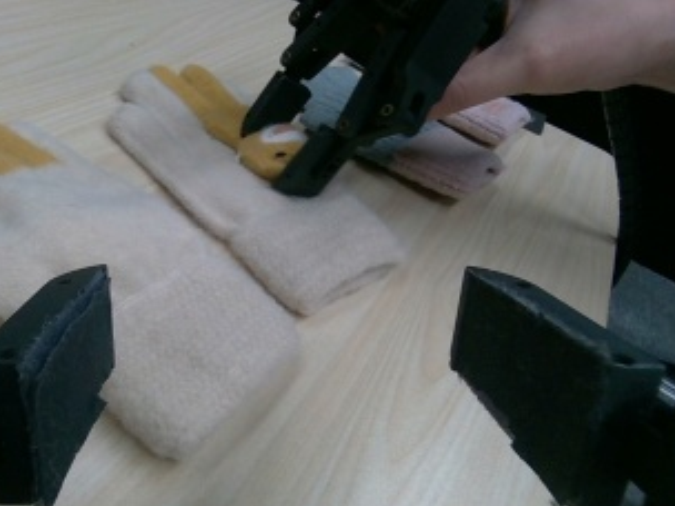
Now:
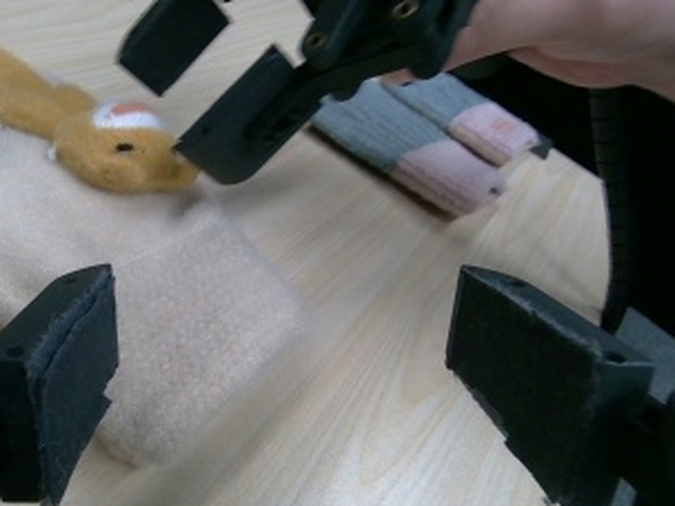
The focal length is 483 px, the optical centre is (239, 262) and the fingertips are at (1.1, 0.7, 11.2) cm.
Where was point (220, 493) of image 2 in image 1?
[258, 482]
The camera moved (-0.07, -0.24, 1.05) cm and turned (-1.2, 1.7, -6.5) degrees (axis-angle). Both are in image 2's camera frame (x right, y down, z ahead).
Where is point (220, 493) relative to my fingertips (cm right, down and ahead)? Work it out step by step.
Same point in image 1: (258, 482)
Lens distortion: small
Without the rotation = (258, 482) rotated by (1.2, -1.7, 6.5) degrees = (219, 470)
Disparity in y = 470 - 493 = -23 px
Pixels from centre = 470 - 262 = 208 px
Depth = (focal length * move down - pixels from centre * move ahead) / disparity = (483 * (-0.24) - 208 * 1.05) / (-23) = (-115.92 - 218.4) / (-23) = -334.32 / (-23) = 14.5 cm
Right of the camera = (x - centre x) * depth / focal length = (220 - 239) * 14.5 / 483 = -0.6 cm
Down from the camera = (y - centre y) * depth / focal length = (493 - 262) * 14.5 / 483 = 6.9 cm
From the fingertips = (right, down, depth) - fingertips = (-0.6, 6.9, 14.5) - (1.1, 0.7, 11.2) = (-1.7, 6.2, 3.3) cm
Between the fingers? no
